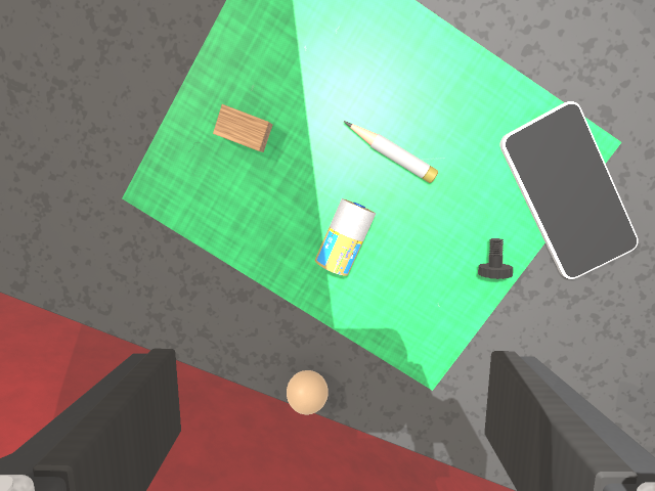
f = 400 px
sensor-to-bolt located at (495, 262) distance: 0.348 metres
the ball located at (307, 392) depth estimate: 0.361 metres
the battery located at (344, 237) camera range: 0.337 metres
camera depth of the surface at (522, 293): 0.374 metres
